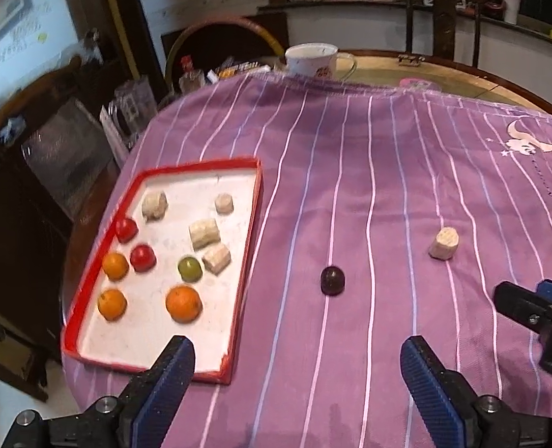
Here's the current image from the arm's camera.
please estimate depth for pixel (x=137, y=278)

Maybe 35.1 centimetres.

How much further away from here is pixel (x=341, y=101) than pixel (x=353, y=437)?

Around 37.1 centimetres deeper.

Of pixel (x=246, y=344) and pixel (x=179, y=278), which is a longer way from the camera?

Pixel (x=179, y=278) is the more distant one.

